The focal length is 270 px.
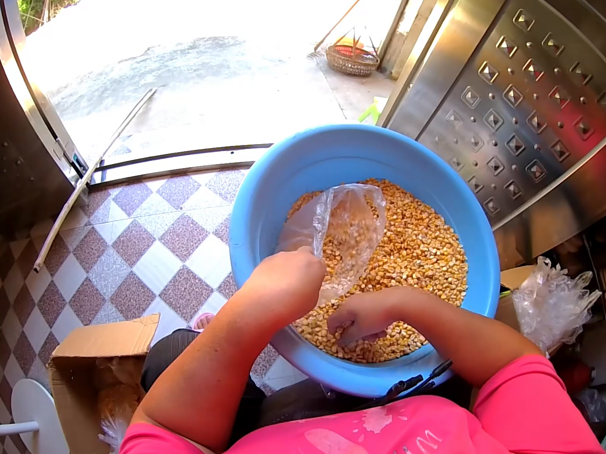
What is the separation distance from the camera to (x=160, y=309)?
29.06 inches

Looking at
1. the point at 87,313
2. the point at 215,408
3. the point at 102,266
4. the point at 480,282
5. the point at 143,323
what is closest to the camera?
the point at 215,408

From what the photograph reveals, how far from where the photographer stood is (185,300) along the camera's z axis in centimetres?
76.9

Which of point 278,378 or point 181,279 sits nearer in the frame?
point 278,378

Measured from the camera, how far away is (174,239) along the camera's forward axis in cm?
85.0

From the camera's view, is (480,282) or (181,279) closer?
(480,282)

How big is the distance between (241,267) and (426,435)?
0.915 ft

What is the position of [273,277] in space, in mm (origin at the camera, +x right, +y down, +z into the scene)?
(-31, 53, 287)

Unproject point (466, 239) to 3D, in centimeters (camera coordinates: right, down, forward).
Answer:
(32.3, 2.1, 47.0)

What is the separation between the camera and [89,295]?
2.282 feet

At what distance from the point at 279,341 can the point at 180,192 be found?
812mm

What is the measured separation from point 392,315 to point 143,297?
0.763m

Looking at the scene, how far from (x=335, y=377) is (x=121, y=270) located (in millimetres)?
811

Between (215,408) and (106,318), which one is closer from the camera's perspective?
(215,408)

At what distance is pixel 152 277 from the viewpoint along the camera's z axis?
0.779m

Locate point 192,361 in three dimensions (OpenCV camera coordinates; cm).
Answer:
(-11.8, 13.9, 24.3)

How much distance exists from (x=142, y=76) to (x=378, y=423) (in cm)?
235.7

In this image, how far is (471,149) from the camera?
0.660 m

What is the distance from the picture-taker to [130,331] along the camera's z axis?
19.18 inches

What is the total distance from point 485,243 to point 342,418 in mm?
403

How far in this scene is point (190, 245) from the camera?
33.70 inches

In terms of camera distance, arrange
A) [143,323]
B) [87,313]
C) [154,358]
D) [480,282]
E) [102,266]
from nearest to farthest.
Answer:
1. [154,358]
2. [480,282]
3. [143,323]
4. [87,313]
5. [102,266]

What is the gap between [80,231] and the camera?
2.578 ft
